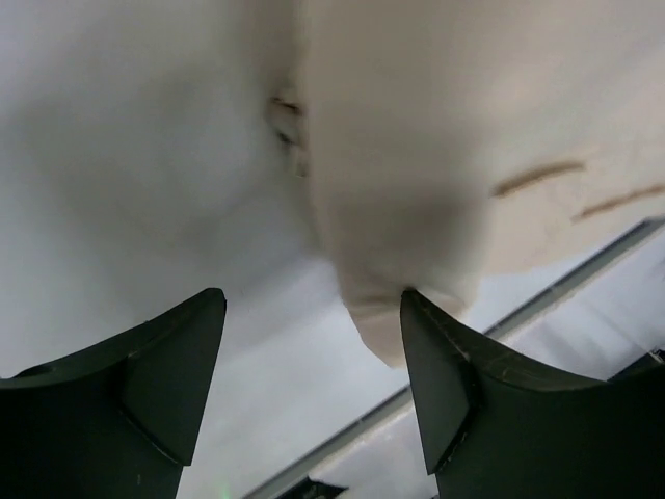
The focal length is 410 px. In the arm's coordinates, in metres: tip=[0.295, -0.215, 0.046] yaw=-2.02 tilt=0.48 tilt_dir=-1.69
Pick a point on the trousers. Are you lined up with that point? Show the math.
Trousers: pixel (436, 156)
Spot straight below the gripper: (281, 251)
Gap right in the picture ≈ 0.044 m
Gap up in the picture ≈ 0.049 m
Picture right, in the arm's axes = (cos(yaw), sin(yaw)) = (cos(-2.02), sin(-2.02)) = (-0.434, -0.901)
Picture up, in the arm's axes = (-sin(yaw), cos(yaw)) = (0.901, -0.434)
Move = gap right × picture right + gap up × picture up = 0.044 × (-0.434, -0.901) + 0.049 × (0.901, -0.434) = (0.025, -0.061) m
Goal = tip + move = (0.295, -0.215) + (0.025, -0.061) = (0.320, -0.276) m
Length of the move = √(0.025² + (-0.061)²) = 0.066 m
Lined up (within 0.02 m)? 0.066 ≥ 0.02, so no
